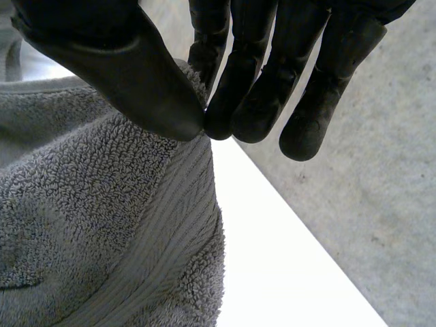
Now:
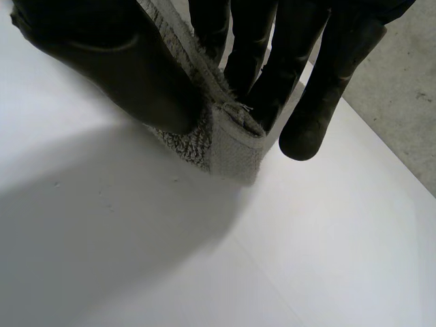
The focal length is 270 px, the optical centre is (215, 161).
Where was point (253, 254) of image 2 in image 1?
out of view
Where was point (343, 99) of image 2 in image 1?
[308, 232]
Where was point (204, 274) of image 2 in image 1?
out of view
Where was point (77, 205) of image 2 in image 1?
out of view
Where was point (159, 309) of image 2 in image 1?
out of view
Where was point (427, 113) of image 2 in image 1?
[382, 256]
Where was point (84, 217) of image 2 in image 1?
out of view
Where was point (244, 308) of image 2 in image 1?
out of view
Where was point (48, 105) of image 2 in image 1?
out of view
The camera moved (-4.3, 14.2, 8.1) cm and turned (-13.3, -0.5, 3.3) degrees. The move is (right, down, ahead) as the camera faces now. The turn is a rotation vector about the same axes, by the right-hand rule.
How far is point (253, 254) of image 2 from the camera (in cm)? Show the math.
Match in image 1: out of view, so can't triangulate
Depth by eye ~ 18.0 cm
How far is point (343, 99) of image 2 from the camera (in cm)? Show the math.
Match in image 1: (308, 232)
Lens distortion: small
With the camera's turn undone = (308, 232) rotated by (13.3, 0.5, -3.3) degrees = (310, 163)
Shift in y = 163 - 99 = 64 px
Pixels from centre = 163 - 161 = 2 px
Depth = (focal length * move down - pixels from centre * move ahead) / shift = (270 * 14.2 - 2 * 8.1) / 64 = (3834 - 16.2) / 64 = 3817.8 / 64 = 59.7 cm
